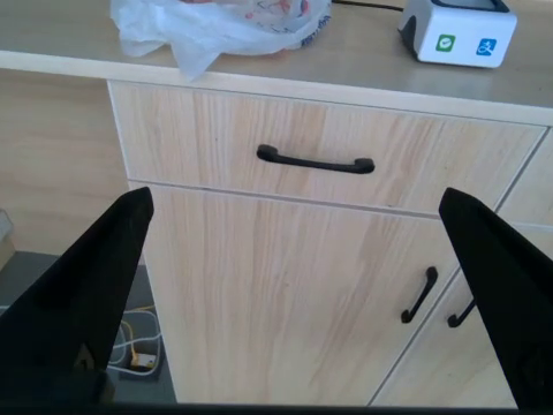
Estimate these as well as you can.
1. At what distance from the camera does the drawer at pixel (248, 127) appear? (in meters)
0.39 meters
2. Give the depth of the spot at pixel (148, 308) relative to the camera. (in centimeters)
122 centimeters
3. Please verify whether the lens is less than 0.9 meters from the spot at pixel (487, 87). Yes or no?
Yes
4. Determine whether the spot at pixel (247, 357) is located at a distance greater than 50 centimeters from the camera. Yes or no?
Yes
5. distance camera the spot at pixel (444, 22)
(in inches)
16 inches
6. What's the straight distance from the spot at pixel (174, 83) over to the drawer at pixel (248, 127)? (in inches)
3 inches
